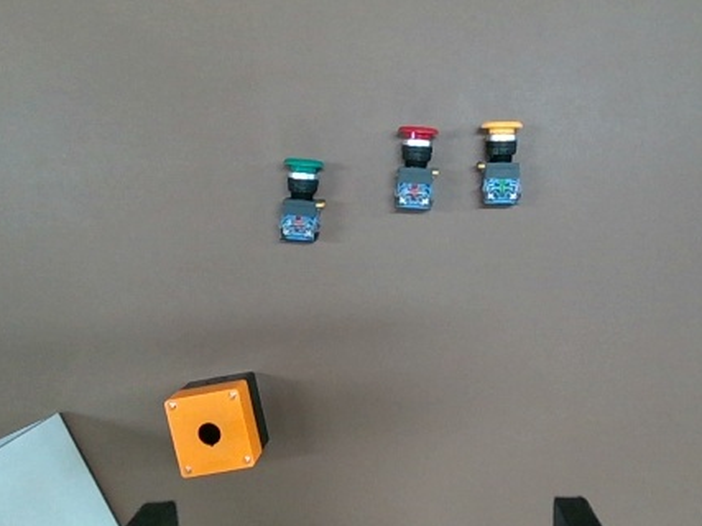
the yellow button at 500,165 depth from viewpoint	59 cm.
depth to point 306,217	62 cm.
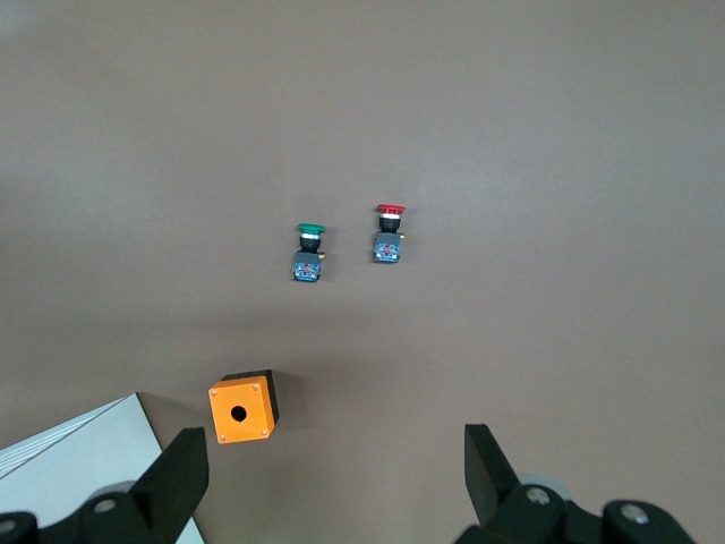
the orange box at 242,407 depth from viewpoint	59 cm.
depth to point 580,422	64 cm.
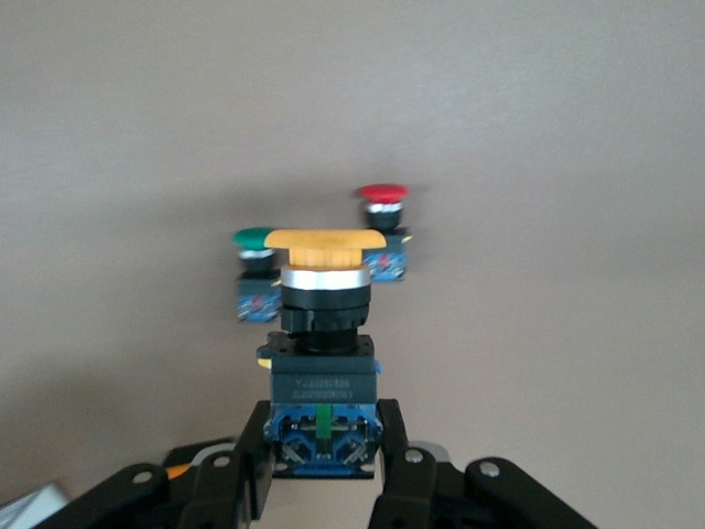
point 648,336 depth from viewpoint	40 cm.
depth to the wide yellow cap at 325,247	14 cm.
